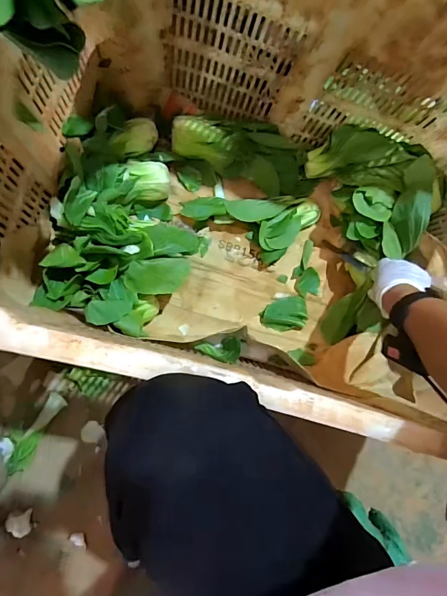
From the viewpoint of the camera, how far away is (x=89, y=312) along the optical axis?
0.50 metres

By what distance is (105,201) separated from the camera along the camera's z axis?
1.872 ft

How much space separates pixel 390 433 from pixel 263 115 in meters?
0.53

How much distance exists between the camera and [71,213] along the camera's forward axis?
53.3cm

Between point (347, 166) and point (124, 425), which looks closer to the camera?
point (124, 425)

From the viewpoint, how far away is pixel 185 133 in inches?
24.70

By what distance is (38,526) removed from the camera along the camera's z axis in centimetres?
60.3

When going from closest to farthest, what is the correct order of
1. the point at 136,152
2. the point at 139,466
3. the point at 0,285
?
the point at 139,466 → the point at 0,285 → the point at 136,152

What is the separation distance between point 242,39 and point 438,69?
246mm

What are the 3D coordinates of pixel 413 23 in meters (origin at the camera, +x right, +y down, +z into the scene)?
(0.207, -0.299, 0.417)

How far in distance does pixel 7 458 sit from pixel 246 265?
493mm

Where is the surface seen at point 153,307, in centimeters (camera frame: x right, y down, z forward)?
(-11.1, 1.5, 60.5)

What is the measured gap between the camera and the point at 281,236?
25.87 inches

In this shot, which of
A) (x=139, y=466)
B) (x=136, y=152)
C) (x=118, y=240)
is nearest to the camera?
(x=139, y=466)

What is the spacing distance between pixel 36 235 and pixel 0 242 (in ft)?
0.26

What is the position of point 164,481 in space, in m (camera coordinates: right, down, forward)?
(-0.044, 0.139, 0.288)

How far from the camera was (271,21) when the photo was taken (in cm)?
46.3

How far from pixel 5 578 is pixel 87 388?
1.010ft

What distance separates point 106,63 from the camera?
557 mm

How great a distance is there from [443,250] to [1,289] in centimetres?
62.4

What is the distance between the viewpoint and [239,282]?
67.4cm

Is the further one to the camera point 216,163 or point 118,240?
point 216,163

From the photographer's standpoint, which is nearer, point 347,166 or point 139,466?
point 139,466
